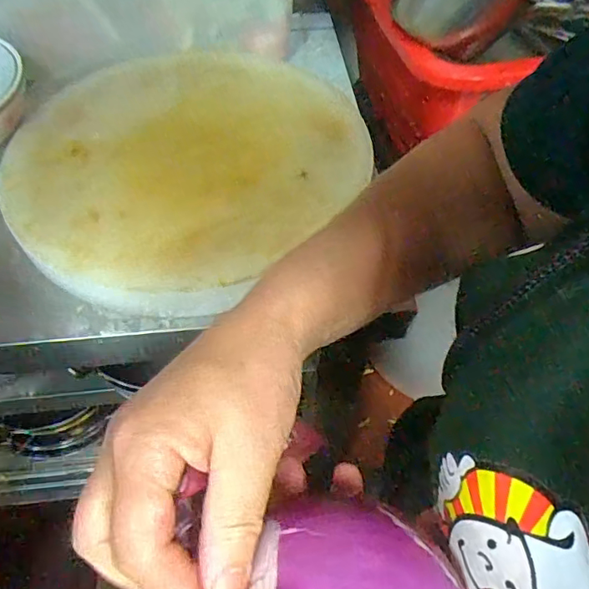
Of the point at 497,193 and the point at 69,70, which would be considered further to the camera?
the point at 69,70

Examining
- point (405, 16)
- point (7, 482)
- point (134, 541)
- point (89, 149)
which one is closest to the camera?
point (134, 541)

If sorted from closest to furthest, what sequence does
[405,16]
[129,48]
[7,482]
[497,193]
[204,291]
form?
1. [497,193]
2. [204,291]
3. [405,16]
4. [129,48]
5. [7,482]

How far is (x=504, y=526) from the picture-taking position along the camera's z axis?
0.20 meters

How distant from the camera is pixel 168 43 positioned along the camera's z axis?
0.69m

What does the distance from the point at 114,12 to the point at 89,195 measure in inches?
10.27

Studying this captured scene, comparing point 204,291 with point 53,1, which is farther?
point 53,1

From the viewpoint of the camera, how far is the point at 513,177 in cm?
29.4

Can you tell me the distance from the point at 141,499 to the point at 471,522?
12.9 cm

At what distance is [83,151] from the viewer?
0.53 meters

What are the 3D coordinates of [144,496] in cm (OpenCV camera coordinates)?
(-5.3, 7.1, 18.1)

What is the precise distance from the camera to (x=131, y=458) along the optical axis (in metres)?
0.18

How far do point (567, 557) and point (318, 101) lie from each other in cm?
53.9

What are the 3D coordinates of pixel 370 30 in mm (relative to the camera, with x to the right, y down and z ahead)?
(94, -327, 640)

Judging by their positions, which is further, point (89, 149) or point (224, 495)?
point (89, 149)

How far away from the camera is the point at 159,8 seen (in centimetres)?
62.7

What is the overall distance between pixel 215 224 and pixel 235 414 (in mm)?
311

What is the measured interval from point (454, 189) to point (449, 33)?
37.6cm

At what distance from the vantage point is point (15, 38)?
24.01 inches

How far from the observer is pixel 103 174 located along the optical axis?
20.60 inches

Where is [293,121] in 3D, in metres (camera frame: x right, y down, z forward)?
(-0.001, -0.199, 0.593)

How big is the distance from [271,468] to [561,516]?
0.10 metres

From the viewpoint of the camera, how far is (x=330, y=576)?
0.18 metres
